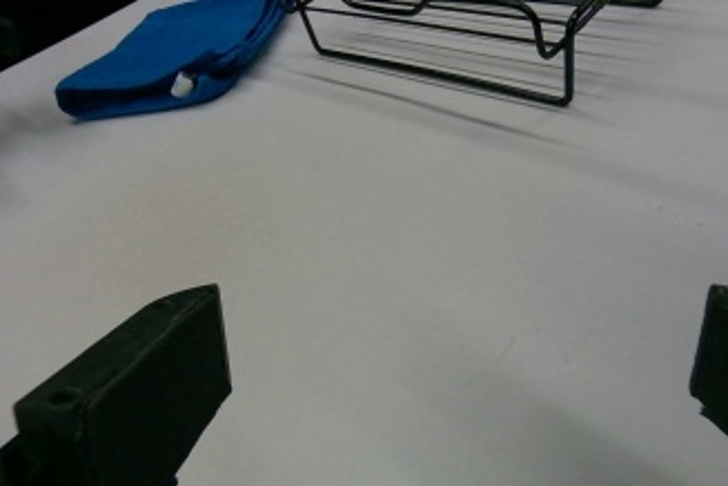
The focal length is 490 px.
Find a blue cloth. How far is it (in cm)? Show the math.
Location: (199, 39)
Edge pixels: (66, 78), (264, 39)
Span in pixels = √((264 − 66)² + (78 − 39)²) = 202 px
True span ≈ 15.8 cm
Depth = focal length × true span ÷ span in pixels = 490 × 15.8 ÷ 202 = 38.3 cm
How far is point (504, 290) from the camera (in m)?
0.177
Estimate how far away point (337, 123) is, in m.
0.280
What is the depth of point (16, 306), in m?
0.239
